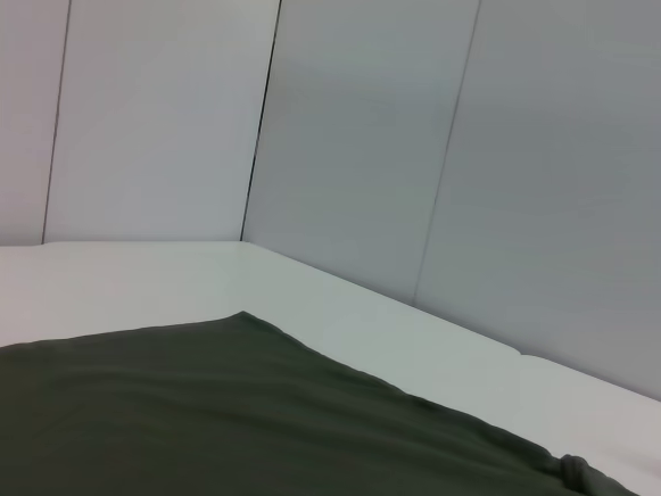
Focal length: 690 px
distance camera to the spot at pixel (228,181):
48.9 inches
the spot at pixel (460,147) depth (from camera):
40.3 inches
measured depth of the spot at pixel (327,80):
45.9 inches
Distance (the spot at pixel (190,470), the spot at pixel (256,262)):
27.0 inches
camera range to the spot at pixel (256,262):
45.7 inches
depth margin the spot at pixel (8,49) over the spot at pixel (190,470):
16.4 inches
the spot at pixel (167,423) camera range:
21.5 inches
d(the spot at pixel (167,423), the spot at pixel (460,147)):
25.3 inches
